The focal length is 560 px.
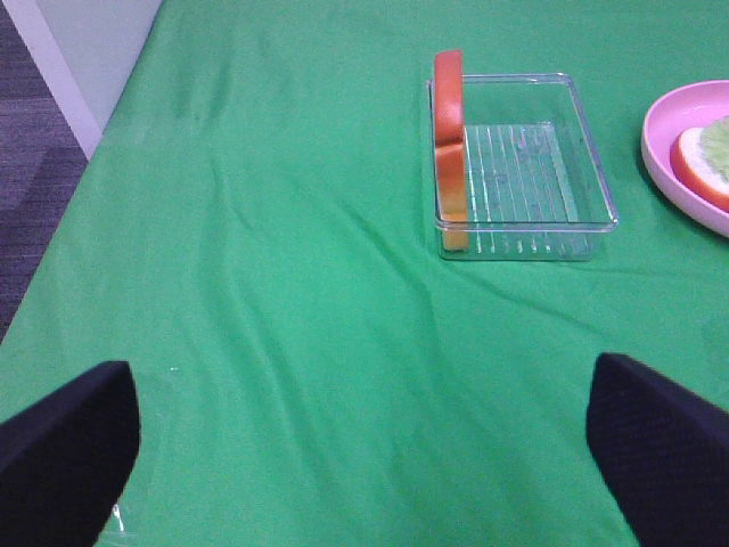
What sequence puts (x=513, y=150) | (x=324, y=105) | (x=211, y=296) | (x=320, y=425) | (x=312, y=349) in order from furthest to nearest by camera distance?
(x=324, y=105), (x=513, y=150), (x=211, y=296), (x=312, y=349), (x=320, y=425)

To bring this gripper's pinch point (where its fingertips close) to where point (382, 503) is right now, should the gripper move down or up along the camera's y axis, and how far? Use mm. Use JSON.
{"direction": "down", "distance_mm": 121}

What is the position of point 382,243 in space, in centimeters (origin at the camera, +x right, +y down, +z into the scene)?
(1.7, -0.4, 47.0)

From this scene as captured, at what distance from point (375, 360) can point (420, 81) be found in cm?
34.4

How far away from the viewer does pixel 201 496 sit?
34.7 centimetres

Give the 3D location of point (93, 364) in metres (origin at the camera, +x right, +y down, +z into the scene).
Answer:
(-0.193, 0.083, 0.407)

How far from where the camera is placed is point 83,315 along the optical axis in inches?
17.12

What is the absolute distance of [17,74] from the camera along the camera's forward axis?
2.095 meters

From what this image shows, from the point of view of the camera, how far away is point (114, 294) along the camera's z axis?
0.447 m

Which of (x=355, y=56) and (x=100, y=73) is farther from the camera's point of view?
(x=355, y=56)

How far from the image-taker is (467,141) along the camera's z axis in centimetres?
54.9

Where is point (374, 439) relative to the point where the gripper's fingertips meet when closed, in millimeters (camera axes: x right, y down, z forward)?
(8, 92, 244)

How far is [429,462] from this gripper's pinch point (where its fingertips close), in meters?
0.258

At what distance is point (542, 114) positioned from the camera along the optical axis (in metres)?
0.558

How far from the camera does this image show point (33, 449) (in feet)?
0.279

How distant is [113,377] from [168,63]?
0.621m

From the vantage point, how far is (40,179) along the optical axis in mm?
1714

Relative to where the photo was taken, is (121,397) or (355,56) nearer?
(121,397)

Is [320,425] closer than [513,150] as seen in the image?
Yes

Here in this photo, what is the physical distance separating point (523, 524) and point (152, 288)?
1.029 ft

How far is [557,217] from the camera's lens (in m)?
0.482

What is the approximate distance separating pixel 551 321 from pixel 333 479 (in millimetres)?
193

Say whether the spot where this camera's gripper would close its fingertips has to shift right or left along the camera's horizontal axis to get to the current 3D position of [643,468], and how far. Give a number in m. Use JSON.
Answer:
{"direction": "right", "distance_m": 0.050}

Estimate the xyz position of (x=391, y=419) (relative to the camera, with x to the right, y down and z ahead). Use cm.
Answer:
(1.9, 11.3, 37.2)

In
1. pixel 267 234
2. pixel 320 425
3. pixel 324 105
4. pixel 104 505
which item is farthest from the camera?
pixel 324 105

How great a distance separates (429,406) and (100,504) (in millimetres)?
294
